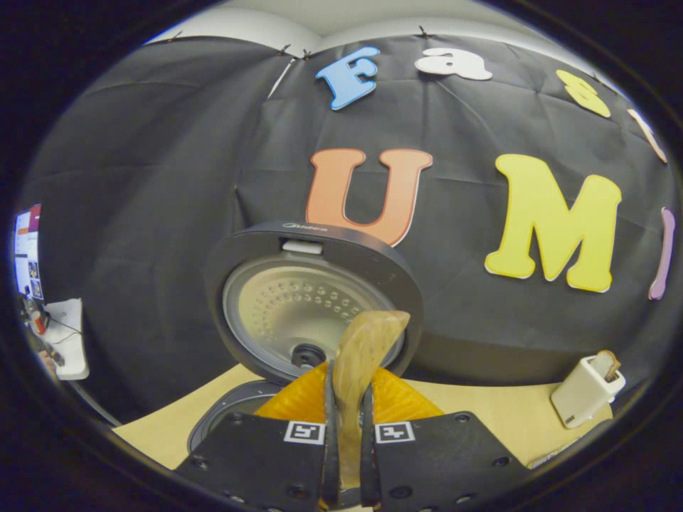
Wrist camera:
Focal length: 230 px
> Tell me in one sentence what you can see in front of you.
My gripper is holding a wooden utensil in front of an appliance with its lid open, with a white container on the table to the right and big colourful letters on a black cloth behind.
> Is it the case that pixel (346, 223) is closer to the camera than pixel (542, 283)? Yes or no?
No
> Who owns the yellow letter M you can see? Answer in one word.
Unknown
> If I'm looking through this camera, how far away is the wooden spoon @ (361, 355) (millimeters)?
103 mm
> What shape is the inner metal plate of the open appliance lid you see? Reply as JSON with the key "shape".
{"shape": "round"}
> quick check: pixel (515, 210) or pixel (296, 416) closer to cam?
Pixel (296, 416)
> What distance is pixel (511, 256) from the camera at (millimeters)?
401 mm
